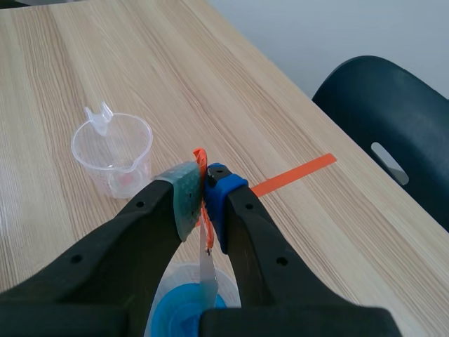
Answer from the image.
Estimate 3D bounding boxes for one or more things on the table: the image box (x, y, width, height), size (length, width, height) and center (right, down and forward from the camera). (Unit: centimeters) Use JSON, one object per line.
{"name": "clear plastic cup", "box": [71, 103, 82, 95], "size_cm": [10.1, 9.6, 8.8], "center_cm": [-14.4, -1.3, 37.9]}

